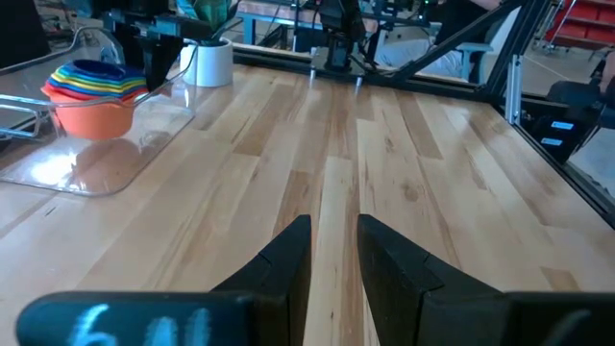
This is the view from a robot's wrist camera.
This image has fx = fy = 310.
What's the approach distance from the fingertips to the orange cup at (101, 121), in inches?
10.0 in
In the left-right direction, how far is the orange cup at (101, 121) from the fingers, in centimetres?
left by 24.8 cm
